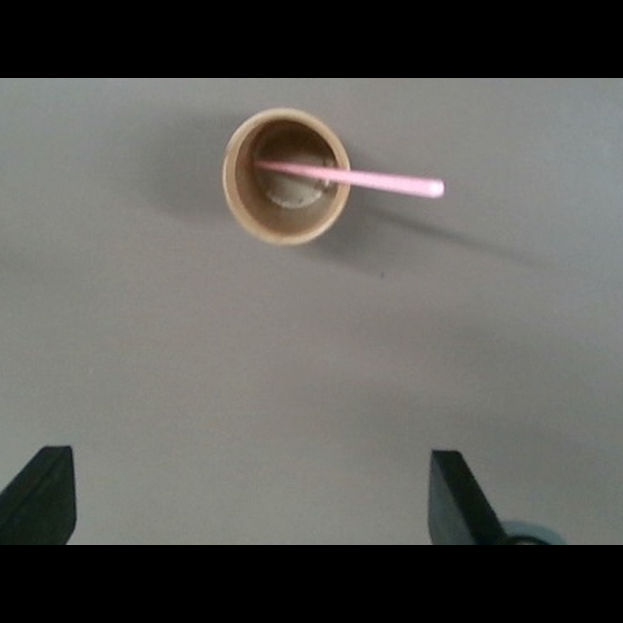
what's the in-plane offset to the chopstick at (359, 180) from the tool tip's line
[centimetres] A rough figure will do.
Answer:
5 centimeters to the right and 7 centimeters up.
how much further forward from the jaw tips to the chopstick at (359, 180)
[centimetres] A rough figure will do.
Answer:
19 centimeters.
